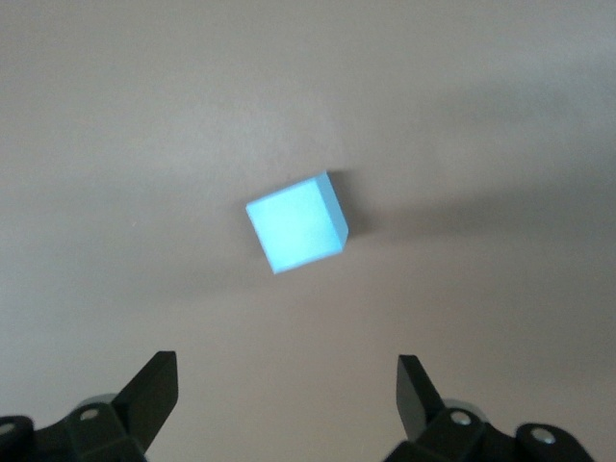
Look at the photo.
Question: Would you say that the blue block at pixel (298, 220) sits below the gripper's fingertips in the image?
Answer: No.

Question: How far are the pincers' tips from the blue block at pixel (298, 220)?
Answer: 5.7 in.

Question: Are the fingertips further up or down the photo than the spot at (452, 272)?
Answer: Down.

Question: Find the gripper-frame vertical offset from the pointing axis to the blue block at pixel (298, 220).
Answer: 2.4 in up.

